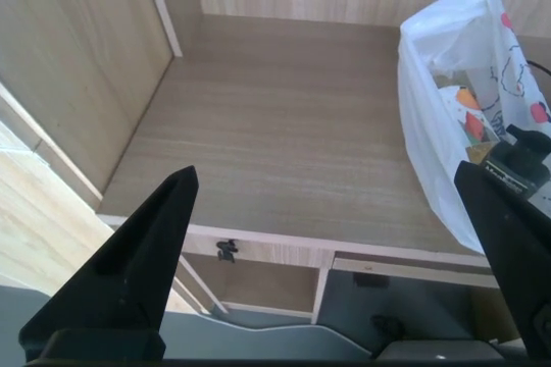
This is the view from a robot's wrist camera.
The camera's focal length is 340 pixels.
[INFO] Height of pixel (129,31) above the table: 10 centimeters
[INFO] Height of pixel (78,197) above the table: 2 centimeters
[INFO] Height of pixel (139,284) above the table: 29 centimeters
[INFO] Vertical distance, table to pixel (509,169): 9 centimeters
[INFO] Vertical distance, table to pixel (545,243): 30 centimeters
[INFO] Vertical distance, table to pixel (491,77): 7 centimeters
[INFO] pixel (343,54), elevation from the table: 0 centimeters
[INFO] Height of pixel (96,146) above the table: 5 centimeters
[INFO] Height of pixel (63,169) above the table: 6 centimeters
